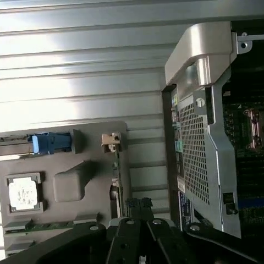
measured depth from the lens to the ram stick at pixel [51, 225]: 34cm
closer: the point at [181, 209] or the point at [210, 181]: the point at [210, 181]
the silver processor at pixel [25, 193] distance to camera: 33cm
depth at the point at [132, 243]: 8cm
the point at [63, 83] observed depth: 36cm
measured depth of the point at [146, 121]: 36cm
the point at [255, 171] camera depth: 35cm
